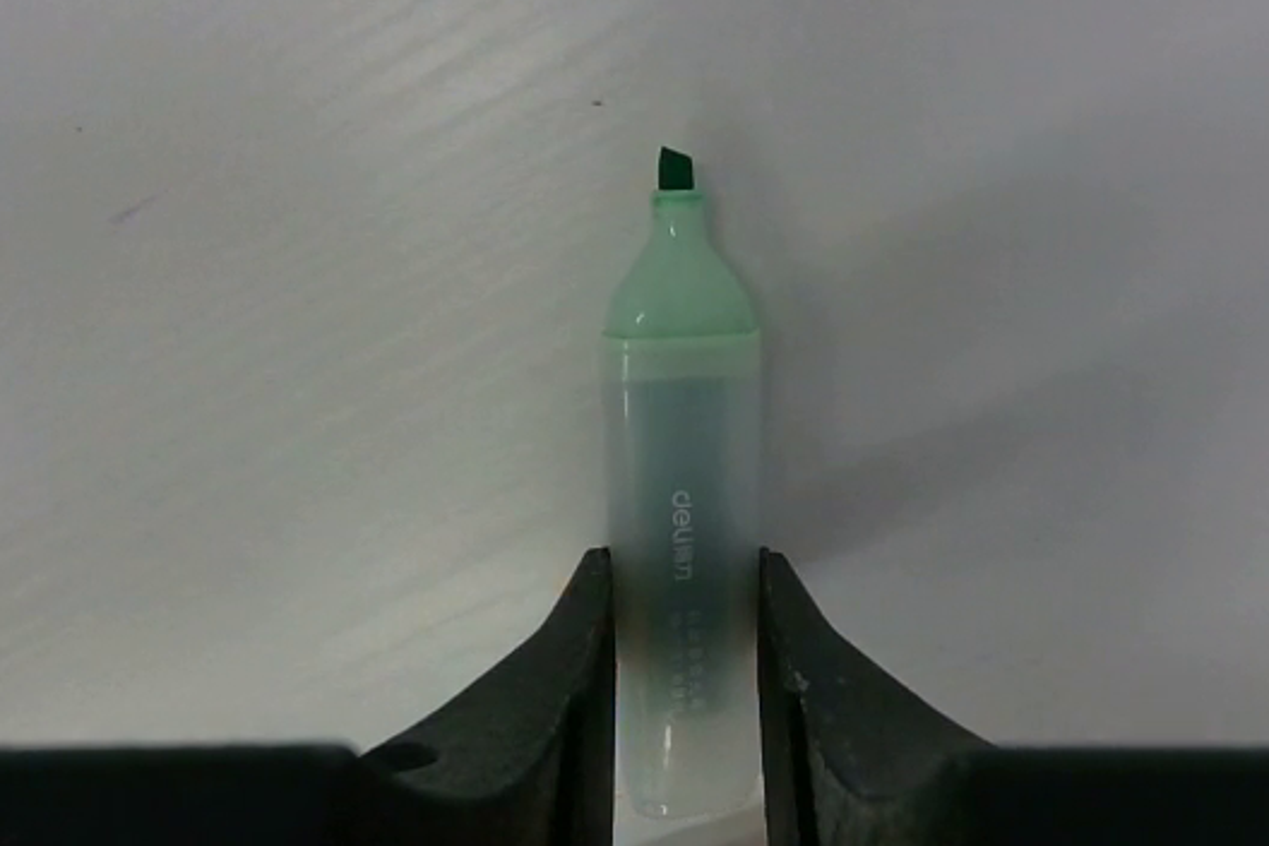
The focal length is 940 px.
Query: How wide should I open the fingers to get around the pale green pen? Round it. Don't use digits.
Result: Two centimetres.
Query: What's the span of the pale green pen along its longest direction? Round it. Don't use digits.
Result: Ten centimetres.
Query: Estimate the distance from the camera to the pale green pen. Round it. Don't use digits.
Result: Thirteen centimetres.
